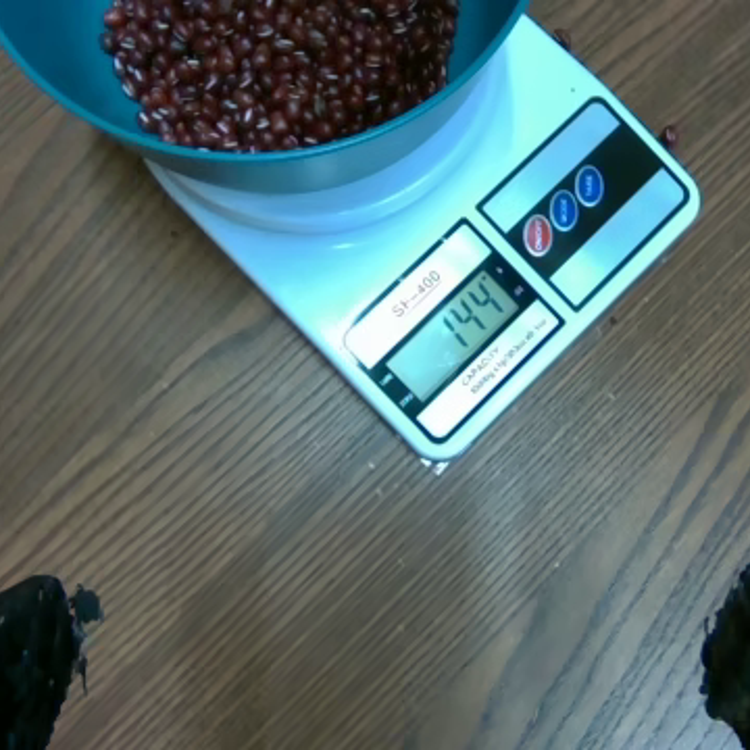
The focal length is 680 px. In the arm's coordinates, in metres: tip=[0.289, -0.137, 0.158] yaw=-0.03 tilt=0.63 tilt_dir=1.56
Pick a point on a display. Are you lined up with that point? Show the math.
Display: pixel (467, 321)
Spot straight below the gripper: (409, 541)
Gap right in the picture ≈ 0.022 m
Gap up in the picture ≈ 0.082 m
Picture right, in the arm's axes = (cos(yaw), sin(yaw)) = (cos(-0.03), sin(-0.03)) = (1.000, -0.030)
Picture up, in the arm's axes = (-sin(yaw), cos(yaw)) = (0.030, 1.000)
Move = gap right × picture right + gap up × picture up = 0.022 × (1.000, -0.030) + 0.082 × (0.030, 1.000) = (0.024, 0.081) m
Goal = tip + move = (0.289, -0.137) + (0.024, 0.081) = (0.313, -0.056) m
Length of the move = √(0.024² + 0.081²) = 0.084 m
Lined up (within 0.02 m)? 0.084 ≥ 0.02, so no
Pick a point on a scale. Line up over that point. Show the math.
Scale: pixel (442, 269)
Spot straight below the gripper: (409, 541)
Gap right in the picture ≈ 0.012 m
Gap up in the picture ≈ 0.101 m
Picture right, in the arm's axes = (cos(yaw), sin(yaw)) = (cos(-0.03), sin(-0.03)) = (1.000, -0.030)
Picture up, in the arm's axes = (-sin(yaw), cos(yaw)) = (0.030, 1.000)
Move = gap right × picture right + gap up × picture up = 0.012 × (1.000, -0.030) + 0.101 × (0.030, 1.000) = (0.015, 0.101) m
Goal = tip + move = (0.289, -0.137) + (0.015, 0.101) = (0.304, -0.036) m
Length of the move = √(0.015² + 0.101²) = 0.102 m
Lined up before moving (within 0.02 m)? 0.102 ≥ 0.02, so no
